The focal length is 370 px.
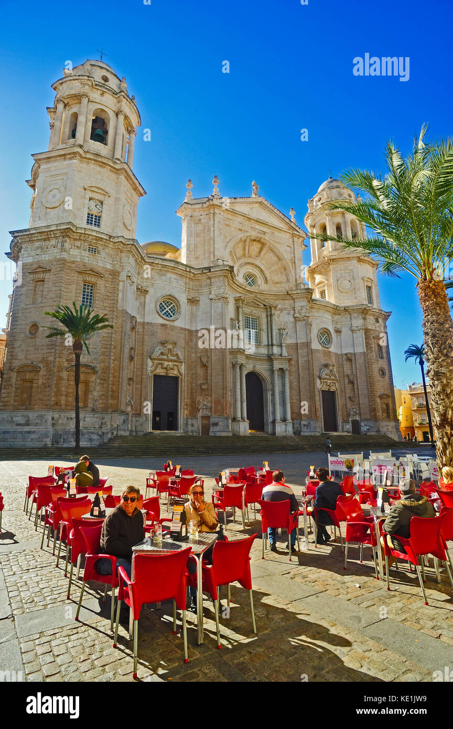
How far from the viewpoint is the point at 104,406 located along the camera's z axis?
2483 centimetres

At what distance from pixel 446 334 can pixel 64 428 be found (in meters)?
21.2

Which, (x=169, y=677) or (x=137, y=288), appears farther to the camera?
(x=137, y=288)

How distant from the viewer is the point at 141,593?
132 inches

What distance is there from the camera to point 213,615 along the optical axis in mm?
4133

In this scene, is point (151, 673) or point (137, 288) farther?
point (137, 288)

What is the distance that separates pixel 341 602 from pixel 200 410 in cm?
2641

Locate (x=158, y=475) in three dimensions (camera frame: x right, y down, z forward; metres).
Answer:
(-1.77, 2.87, 9.64)

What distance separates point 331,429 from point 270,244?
20.5 meters

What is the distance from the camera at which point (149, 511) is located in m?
6.28

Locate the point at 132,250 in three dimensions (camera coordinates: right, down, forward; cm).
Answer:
(-698, -851, 2783)

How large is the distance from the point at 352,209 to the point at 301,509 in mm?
8971

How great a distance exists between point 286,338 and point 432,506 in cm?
3317

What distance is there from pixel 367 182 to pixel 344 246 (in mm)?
1938

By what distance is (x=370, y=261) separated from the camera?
43.1 metres

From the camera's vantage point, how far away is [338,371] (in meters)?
40.2

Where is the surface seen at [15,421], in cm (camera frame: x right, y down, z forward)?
(-1314, 358, 2328)

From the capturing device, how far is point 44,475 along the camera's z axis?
42.1 feet

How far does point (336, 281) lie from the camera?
141 ft

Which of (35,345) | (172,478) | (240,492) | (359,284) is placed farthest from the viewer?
(359,284)

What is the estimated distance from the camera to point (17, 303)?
84.8 ft

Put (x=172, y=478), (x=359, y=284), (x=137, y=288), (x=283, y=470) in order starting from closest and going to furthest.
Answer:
(x=172, y=478), (x=283, y=470), (x=137, y=288), (x=359, y=284)

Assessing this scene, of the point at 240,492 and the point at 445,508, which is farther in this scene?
the point at 240,492
